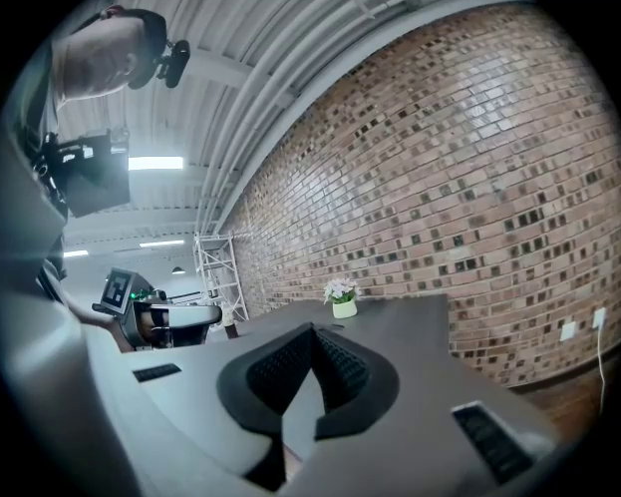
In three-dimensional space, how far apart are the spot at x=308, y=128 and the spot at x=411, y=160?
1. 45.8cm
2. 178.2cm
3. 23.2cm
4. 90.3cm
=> 4.
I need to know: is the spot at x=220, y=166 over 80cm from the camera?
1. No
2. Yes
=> 2.
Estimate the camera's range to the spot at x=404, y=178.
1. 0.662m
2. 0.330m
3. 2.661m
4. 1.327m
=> 1.
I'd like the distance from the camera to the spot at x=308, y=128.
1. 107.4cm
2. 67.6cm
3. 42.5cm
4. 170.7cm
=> 1.
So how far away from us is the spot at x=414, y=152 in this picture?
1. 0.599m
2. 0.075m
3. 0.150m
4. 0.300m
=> 1.
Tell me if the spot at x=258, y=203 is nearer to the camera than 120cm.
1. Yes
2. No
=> 2.
